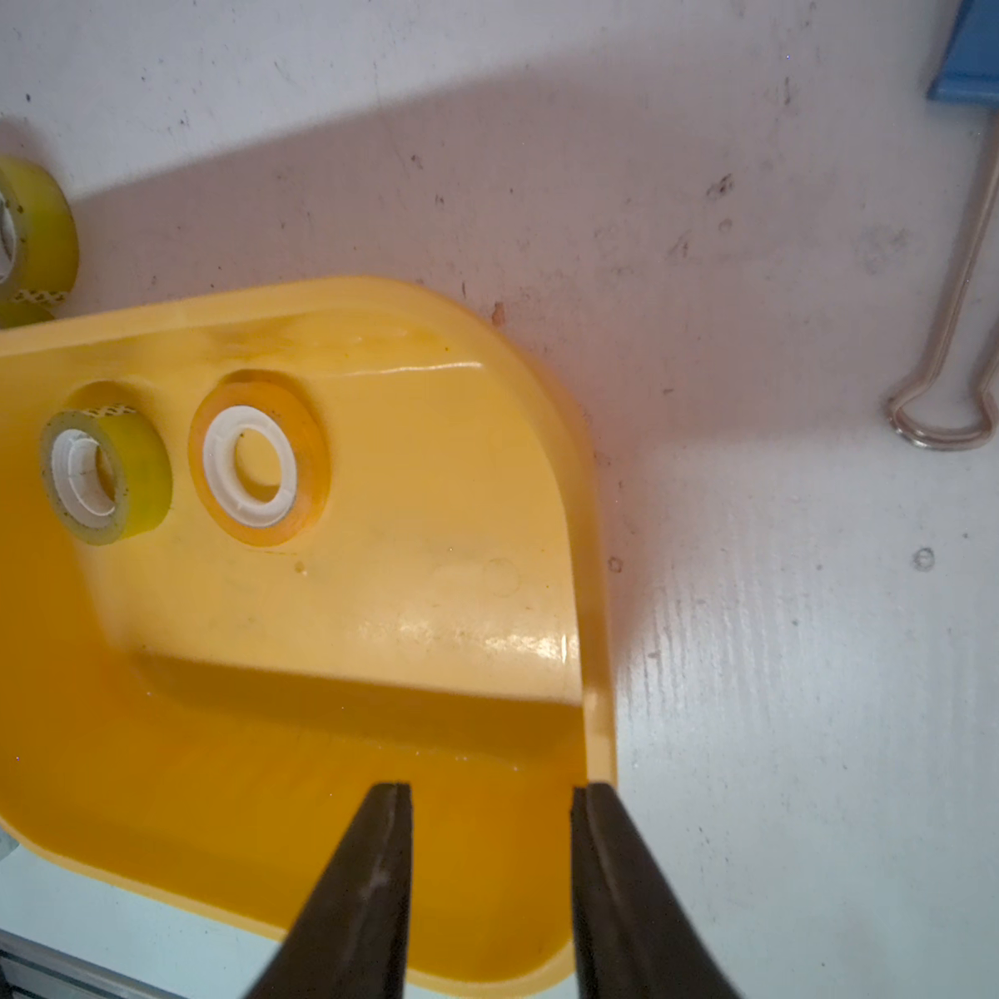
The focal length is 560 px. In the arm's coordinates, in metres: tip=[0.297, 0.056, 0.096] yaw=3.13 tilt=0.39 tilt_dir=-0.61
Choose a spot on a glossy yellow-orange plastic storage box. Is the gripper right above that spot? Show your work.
Glossy yellow-orange plastic storage box: at (176, 688)
Where the gripper would land: (601, 602)
Error right in the image ≈ -0.187 m
Error up in the image ≈ -0.067 m
Image right, in the arm's axes = (cos(yaw), sin(yaw)) = (cos(3.13), sin(3.13)) = (-1.000, 0.012)
Image up, in the arm's axes = (-sin(yaw), cos(yaw)) = (-0.012, -1.000)
Move = error right × image right + error up × image up = -0.187 × (-1.000, 0.012) + (-0.067) × (-0.012, -1.000) = (0.188, 0.065) m
New position = tip + move = (0.297, 0.056) + (0.188, 0.065) = (0.485, 0.121) m
Length of the move = √(0.188² + 0.065²) = 0.199 m
Lined up (within 0.02 m)? 0.199 ≥ 0.02, so no
